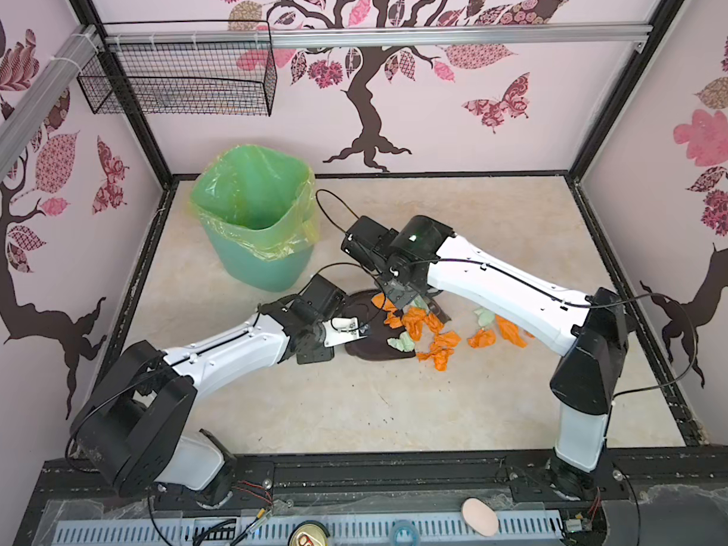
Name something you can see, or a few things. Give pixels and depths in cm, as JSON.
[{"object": "green bin with liner", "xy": [256, 207], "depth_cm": 107.5}]
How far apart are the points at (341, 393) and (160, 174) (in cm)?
78.7
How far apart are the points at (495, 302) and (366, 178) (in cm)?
77.0
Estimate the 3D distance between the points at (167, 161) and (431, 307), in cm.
83.8
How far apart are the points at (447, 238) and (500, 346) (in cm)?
47.9
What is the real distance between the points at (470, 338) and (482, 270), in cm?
45.1
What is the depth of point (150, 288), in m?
1.010
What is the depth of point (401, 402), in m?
0.849
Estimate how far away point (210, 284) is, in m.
1.012
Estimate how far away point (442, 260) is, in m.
0.530
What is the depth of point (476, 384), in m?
0.872
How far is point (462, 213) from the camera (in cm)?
115.7
